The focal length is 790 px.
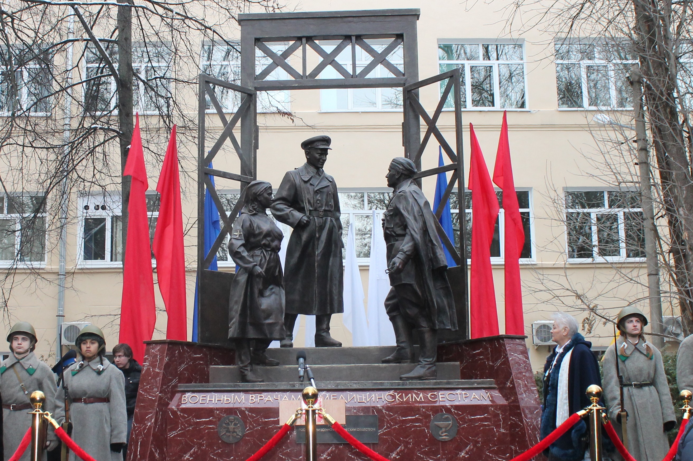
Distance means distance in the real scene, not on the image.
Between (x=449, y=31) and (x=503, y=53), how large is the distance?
4.75 feet

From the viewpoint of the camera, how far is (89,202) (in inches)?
703

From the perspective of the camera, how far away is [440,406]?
7.05m

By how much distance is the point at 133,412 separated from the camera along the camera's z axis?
7.77m

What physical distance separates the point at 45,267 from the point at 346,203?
6788 millimetres

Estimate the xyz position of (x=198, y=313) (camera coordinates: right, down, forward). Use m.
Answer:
(-1.56, 0.88, 8.38)

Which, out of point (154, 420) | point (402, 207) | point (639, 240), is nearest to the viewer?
point (154, 420)

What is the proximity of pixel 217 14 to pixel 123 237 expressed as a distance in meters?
7.54

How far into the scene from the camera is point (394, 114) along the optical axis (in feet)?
59.4

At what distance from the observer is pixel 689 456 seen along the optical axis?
4727 millimetres

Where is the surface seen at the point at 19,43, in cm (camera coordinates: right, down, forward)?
(-554, -317, 1344)

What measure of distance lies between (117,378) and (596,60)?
14966 millimetres

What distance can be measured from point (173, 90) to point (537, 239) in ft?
28.9

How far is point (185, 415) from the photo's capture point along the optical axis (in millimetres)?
7043

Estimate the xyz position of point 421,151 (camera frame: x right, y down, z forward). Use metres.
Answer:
(0.92, -0.97, 9.71)

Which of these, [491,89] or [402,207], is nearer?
[402,207]

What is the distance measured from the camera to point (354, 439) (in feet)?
18.0

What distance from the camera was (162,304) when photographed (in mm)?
17438

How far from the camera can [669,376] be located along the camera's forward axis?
10.1 m

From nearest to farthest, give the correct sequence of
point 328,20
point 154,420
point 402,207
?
1. point 154,420
2. point 402,207
3. point 328,20

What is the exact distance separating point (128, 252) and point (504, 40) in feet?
38.7

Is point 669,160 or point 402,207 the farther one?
point 669,160

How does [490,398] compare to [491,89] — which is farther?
[491,89]
